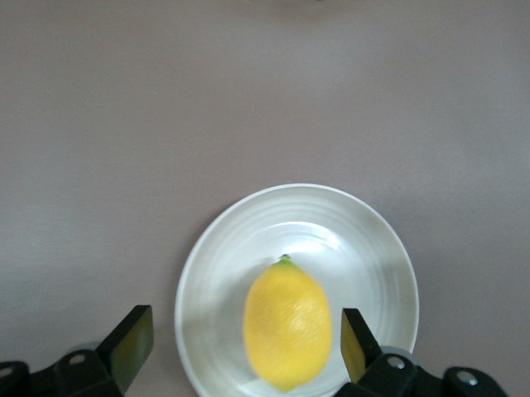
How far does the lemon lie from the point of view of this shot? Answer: 20.7 centimeters.
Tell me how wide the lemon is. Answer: 6.9 centimeters.
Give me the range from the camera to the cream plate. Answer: 27.8 centimeters.
